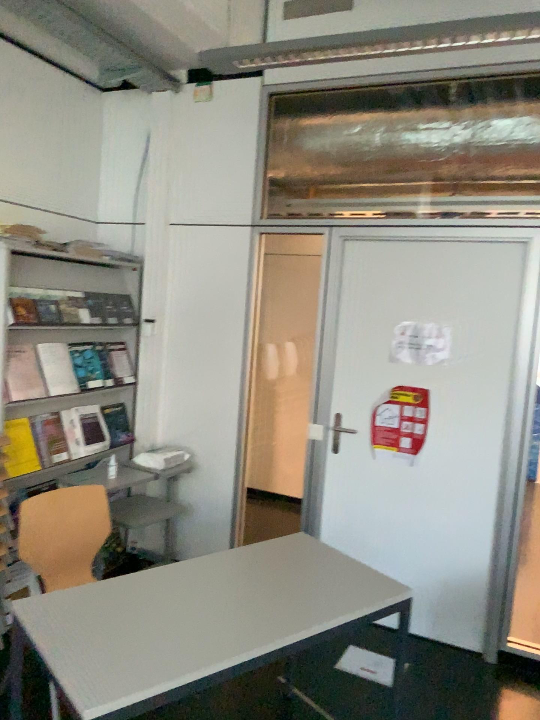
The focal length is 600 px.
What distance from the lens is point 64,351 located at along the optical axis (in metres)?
3.16

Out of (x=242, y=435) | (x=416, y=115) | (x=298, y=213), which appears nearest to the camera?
(x=416, y=115)

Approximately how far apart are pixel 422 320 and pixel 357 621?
1625 mm

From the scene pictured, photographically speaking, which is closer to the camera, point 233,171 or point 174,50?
point 174,50

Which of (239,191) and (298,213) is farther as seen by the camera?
(298,213)

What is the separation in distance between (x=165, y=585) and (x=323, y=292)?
1.82 m

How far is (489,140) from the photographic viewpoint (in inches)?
124

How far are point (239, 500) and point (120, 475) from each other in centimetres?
75

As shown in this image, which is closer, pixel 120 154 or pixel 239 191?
pixel 239 191

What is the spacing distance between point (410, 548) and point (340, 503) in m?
0.43

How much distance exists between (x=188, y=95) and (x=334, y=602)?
292cm

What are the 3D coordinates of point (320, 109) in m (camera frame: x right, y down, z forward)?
(0.30, -1.40, 3.45)

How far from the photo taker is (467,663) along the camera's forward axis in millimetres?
2951

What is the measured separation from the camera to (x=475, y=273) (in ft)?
9.79

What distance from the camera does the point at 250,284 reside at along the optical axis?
3.48 m

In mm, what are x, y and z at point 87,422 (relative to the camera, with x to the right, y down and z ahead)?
(-1035, 397, 3408)

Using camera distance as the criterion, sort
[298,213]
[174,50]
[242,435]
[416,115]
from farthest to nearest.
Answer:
[298,213] > [242,435] > [416,115] > [174,50]

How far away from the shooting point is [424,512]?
10.3 feet

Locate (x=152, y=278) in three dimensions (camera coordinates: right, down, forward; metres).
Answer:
(-0.72, -0.45, 3.68)

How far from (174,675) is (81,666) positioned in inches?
9.6

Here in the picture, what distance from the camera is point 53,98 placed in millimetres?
3436

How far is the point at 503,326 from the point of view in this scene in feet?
9.65

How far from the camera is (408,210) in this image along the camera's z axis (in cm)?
370
